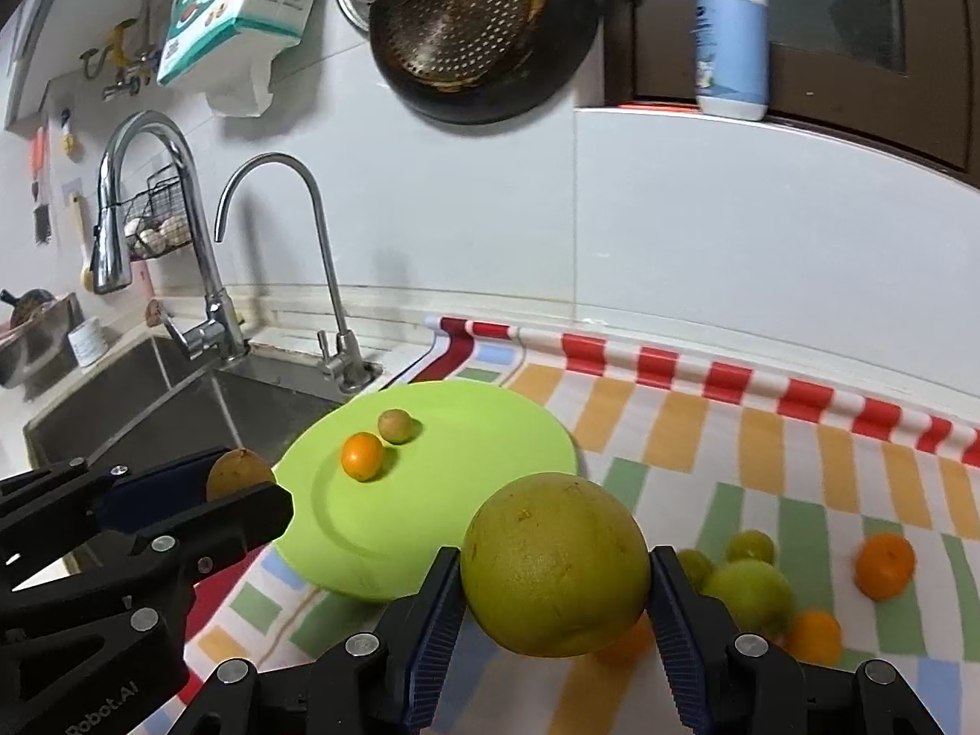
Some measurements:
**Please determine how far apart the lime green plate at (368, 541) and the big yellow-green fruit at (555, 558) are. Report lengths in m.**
0.212

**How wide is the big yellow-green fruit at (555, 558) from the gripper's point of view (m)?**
0.045

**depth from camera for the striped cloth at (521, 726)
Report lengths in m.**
0.184

